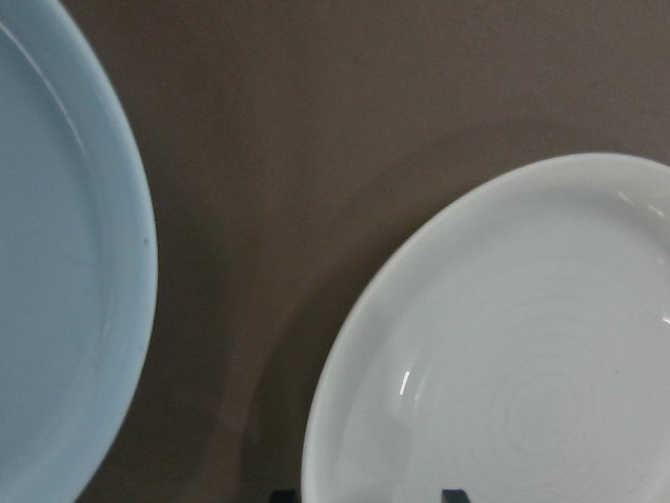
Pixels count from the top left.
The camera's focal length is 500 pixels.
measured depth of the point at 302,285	15 centimeters.
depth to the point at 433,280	15 centimeters.
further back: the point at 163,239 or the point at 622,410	The point at 622,410.
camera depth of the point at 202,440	14 centimeters.
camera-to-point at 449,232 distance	15 centimeters.
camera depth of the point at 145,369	14 centimeters.
